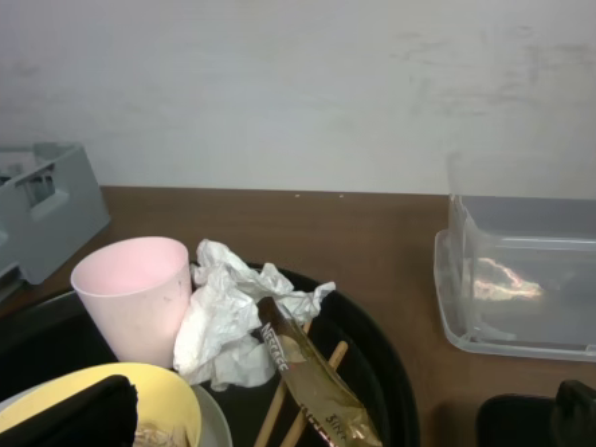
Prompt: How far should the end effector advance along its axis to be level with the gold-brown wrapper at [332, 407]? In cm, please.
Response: Estimated 12.8 centimetres.

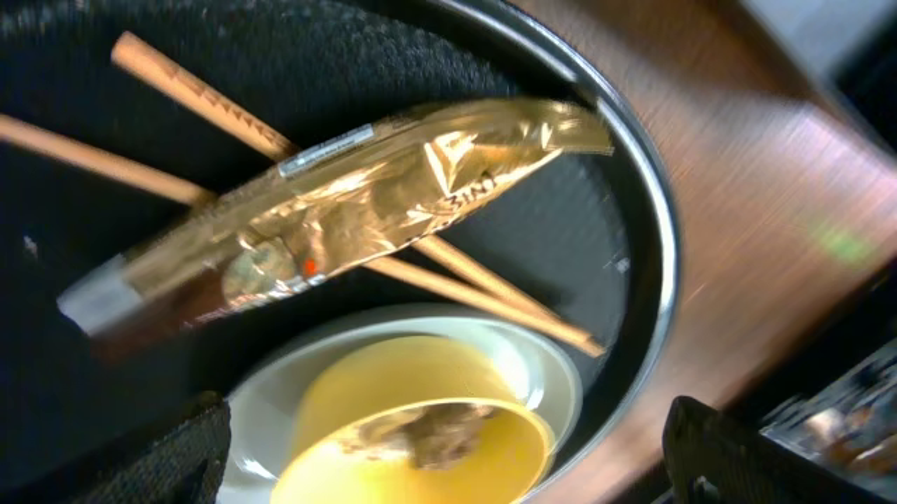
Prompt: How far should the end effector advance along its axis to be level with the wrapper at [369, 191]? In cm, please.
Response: Estimated 5.7 centimetres.

